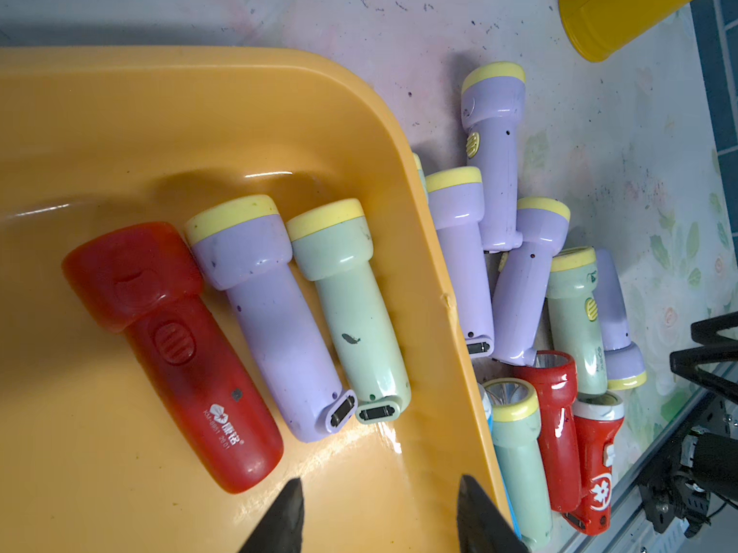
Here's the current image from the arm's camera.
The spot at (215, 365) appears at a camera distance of 14.8cm.
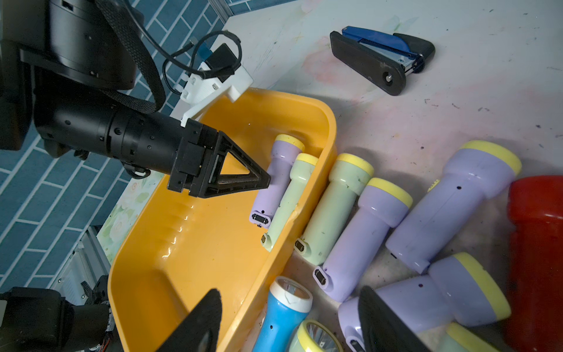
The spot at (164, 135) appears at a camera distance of 18.6cm.
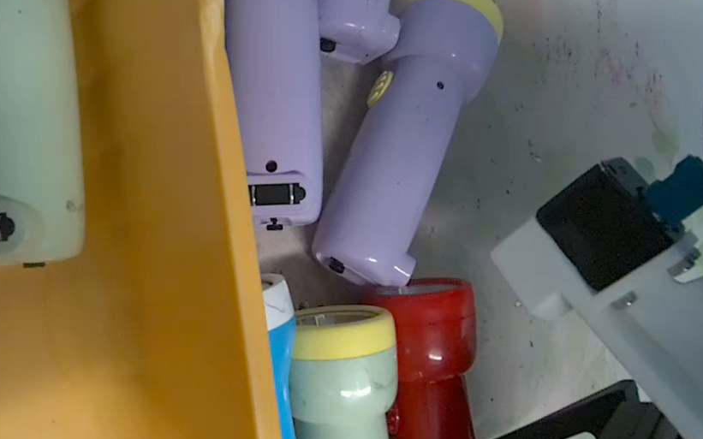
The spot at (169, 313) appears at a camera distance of 15.5cm.
